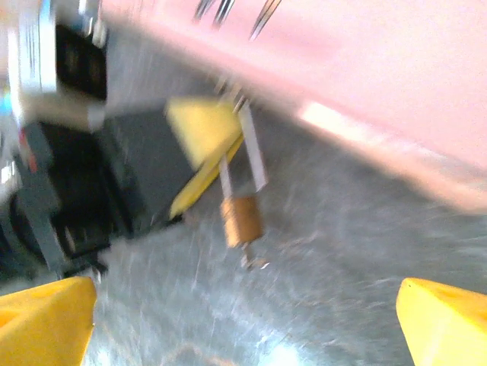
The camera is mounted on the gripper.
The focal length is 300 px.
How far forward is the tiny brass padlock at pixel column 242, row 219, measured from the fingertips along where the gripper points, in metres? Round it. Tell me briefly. About 0.06 metres, forward only.
